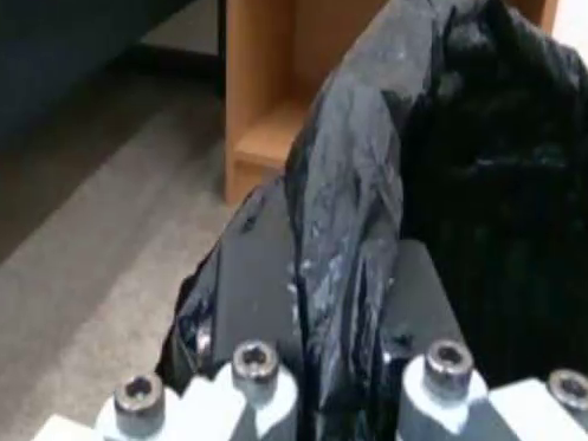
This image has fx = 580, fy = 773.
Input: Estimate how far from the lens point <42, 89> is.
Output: 0.565 m
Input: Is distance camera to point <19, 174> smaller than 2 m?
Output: yes
